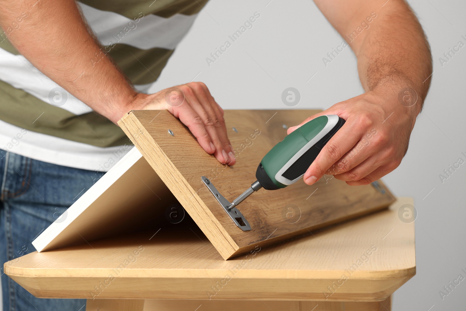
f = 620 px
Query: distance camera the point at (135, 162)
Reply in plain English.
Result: Roughly 29.9 inches from the viewpoint.
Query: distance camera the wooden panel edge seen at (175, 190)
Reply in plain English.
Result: Roughly 29.8 inches from the viewpoint.
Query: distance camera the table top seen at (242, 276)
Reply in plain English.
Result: Roughly 26.9 inches from the viewpoint.
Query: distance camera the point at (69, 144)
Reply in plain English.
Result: Roughly 43.0 inches from the viewpoint.
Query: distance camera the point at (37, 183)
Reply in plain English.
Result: Roughly 42.6 inches from the viewpoint.
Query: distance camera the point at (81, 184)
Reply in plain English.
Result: Roughly 43.4 inches from the viewpoint.
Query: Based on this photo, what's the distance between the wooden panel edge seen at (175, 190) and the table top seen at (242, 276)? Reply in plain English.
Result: It comes to 5.5 inches.
